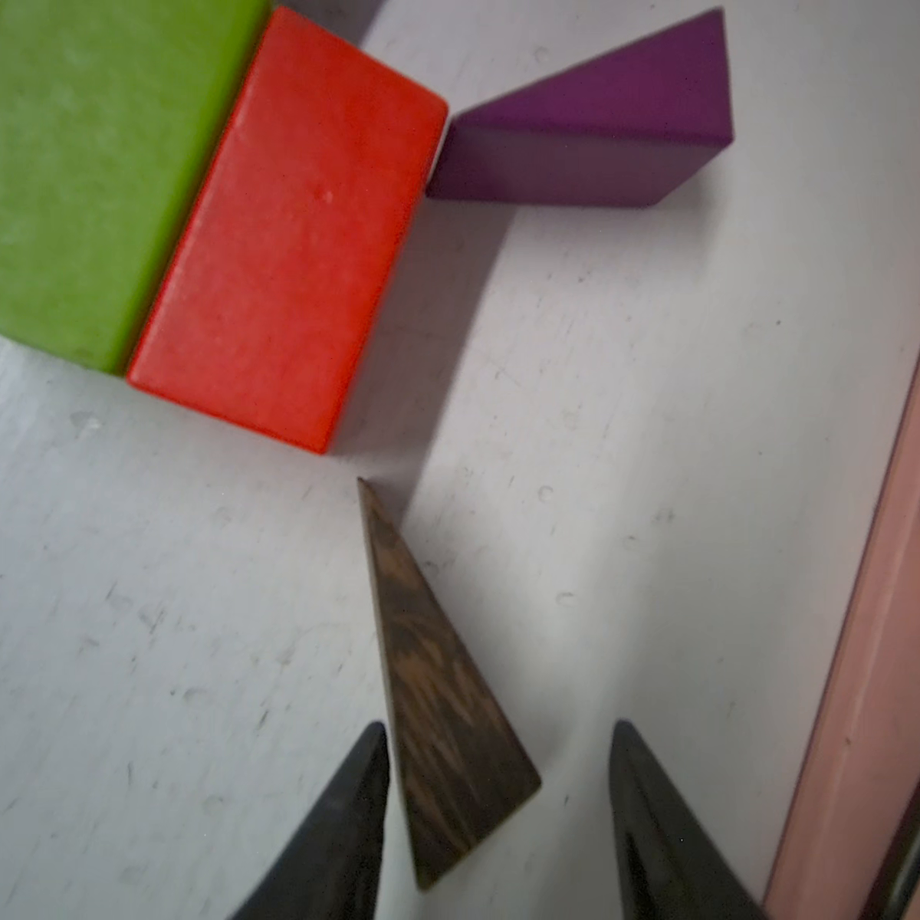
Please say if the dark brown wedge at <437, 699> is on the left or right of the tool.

left

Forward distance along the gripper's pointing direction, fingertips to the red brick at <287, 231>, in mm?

22mm

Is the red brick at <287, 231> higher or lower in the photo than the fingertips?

higher

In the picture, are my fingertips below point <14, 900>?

no

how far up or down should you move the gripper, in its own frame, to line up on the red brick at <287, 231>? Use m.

up: 0.081m

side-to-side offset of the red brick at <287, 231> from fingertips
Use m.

left: 0.033m

